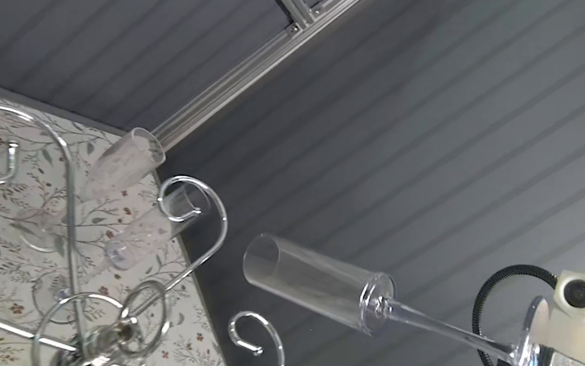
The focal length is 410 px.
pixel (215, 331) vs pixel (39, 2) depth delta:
25 centimetres
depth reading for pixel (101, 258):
70 centimetres
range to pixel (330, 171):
84 centimetres
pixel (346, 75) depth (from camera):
86 centimetres
